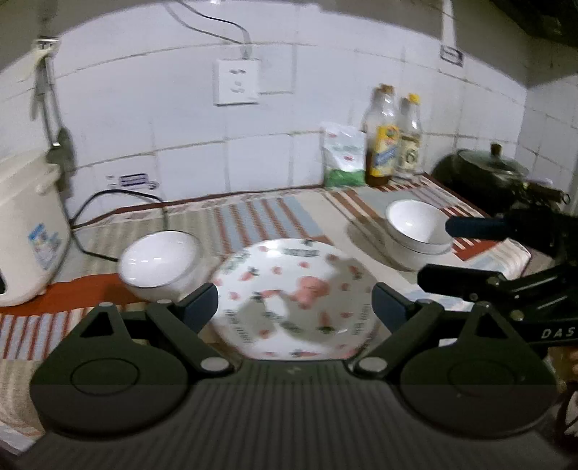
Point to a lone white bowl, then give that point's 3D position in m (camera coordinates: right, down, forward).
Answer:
(159, 265), at (-0.196, 0.063, 0.362)

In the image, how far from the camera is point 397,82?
0.602 meters

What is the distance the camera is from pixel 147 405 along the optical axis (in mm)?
40

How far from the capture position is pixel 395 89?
61.1 centimetres

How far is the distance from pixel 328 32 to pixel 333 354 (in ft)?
1.967

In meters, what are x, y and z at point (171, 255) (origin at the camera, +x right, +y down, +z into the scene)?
(-0.180, 0.048, 0.373)

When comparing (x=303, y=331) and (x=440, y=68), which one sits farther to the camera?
(x=440, y=68)

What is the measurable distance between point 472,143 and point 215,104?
912 mm

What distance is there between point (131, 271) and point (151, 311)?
29.5 cm

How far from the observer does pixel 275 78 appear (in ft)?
1.659

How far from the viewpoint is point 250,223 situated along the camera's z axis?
1.661ft

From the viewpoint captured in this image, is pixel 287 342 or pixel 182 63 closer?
pixel 287 342

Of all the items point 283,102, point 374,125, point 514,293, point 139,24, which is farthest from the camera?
point 374,125

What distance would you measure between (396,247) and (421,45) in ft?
1.937

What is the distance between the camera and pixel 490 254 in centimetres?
44.2

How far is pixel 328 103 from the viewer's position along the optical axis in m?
0.577

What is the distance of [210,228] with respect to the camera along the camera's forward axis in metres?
0.491

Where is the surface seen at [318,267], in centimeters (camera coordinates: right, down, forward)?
(3.8, 6.2, 37.0)
